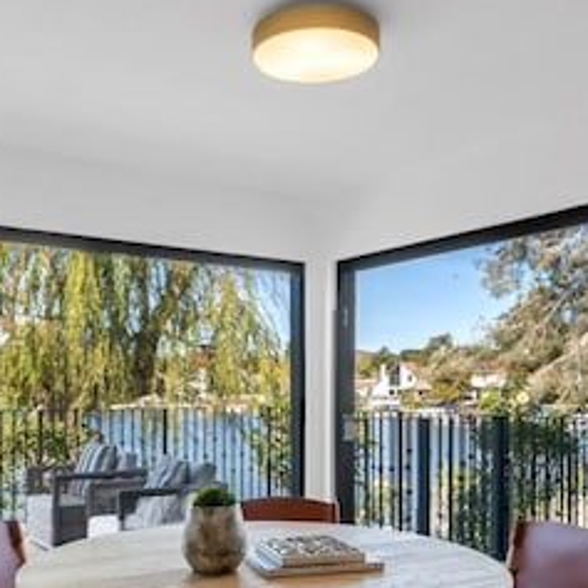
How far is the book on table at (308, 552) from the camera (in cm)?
205.7
